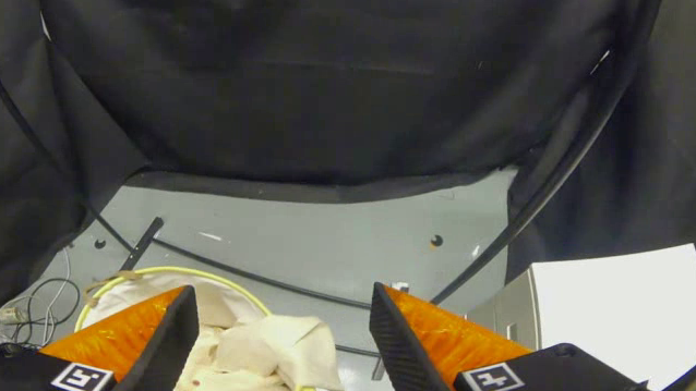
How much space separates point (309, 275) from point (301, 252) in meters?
0.114

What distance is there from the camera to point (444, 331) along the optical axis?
0.112 m

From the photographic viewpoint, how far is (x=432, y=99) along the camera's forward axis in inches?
40.95

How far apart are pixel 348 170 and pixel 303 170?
18.2cm

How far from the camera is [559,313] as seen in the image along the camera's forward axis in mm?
456

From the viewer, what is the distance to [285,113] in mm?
1131

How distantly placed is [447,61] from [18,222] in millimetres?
1772

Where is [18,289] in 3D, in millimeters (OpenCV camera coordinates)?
(-1515, 612, 1058)

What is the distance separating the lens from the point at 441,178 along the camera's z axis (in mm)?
1463

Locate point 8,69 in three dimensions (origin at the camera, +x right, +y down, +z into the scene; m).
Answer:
(-1.139, -0.446, 0.681)

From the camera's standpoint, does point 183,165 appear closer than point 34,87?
No

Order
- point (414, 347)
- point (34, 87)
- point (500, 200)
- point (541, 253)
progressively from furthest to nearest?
point (500, 200) → point (541, 253) → point (34, 87) → point (414, 347)

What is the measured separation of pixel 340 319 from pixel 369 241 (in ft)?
1.242

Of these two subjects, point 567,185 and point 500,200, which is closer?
point 567,185

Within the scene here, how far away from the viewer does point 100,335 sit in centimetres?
8.6

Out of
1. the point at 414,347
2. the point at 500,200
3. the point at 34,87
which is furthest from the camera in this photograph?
the point at 500,200

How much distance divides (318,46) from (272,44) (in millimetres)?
134

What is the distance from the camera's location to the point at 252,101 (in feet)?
3.578

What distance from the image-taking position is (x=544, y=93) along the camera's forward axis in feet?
3.189

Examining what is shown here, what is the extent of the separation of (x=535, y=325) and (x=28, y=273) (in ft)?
6.176

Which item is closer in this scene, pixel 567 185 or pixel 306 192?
pixel 567 185

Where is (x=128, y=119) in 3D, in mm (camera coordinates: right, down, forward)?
(-893, -335, 1192)

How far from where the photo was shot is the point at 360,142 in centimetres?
123.0
